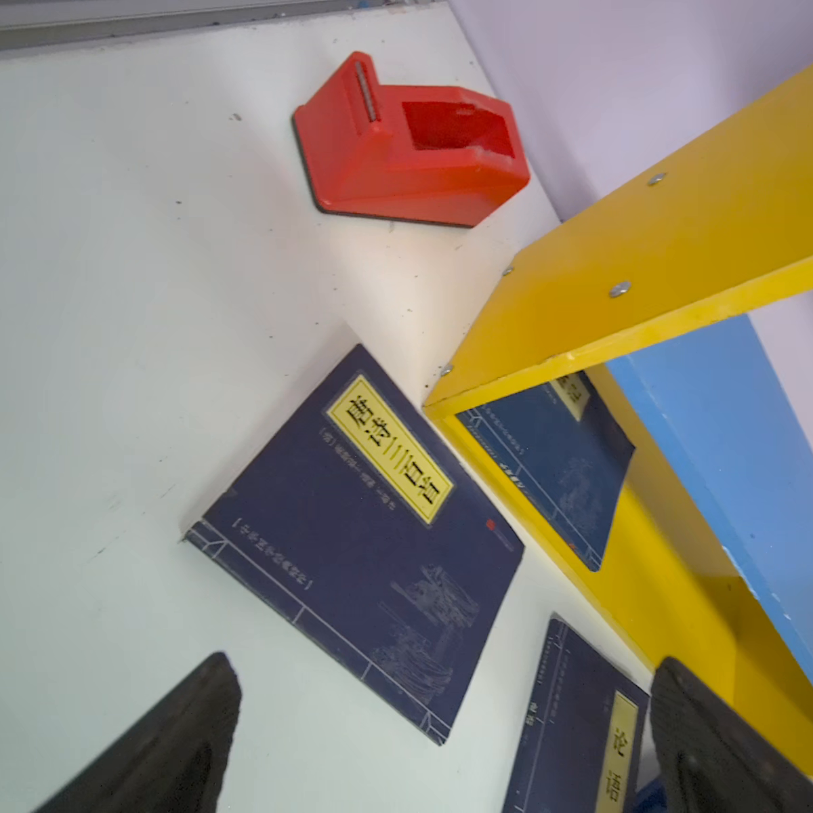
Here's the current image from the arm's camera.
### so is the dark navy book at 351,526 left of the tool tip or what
yes

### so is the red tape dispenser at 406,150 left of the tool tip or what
yes

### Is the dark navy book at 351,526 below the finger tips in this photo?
No.

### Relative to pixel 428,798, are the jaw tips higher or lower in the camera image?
Higher.

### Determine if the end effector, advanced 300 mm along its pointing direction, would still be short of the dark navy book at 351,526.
no

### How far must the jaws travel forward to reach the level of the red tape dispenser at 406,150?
Approx. 253 mm.

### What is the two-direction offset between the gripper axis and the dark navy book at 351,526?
Left: 52 mm, then down: 84 mm.

